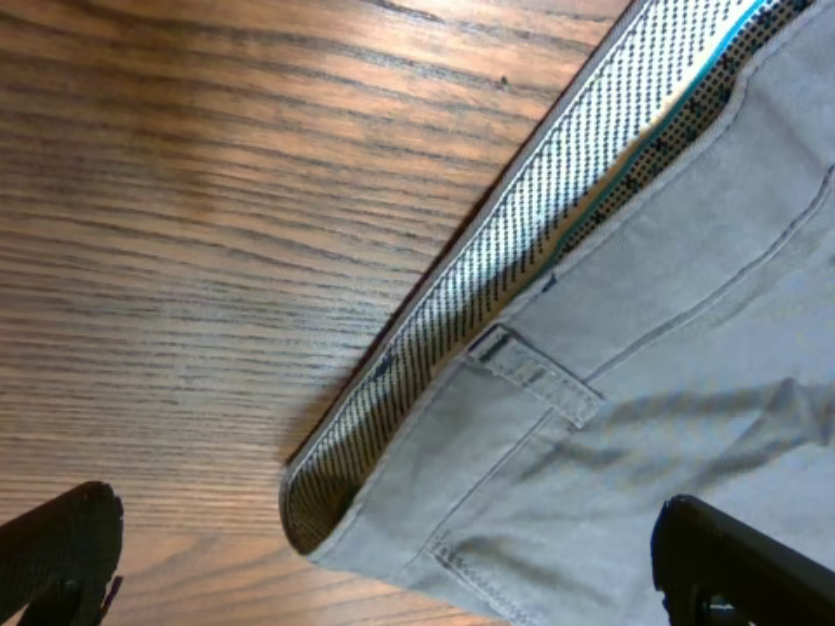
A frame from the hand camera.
Is the grey shorts near (696, 355) on the left or right of the gripper as seen in the photo?
Answer:
right
How far ahead of the fingertips is the grey shorts near (696, 355), measured along the gripper's pointing direction (millimetres)? Number only.
Answer:
57
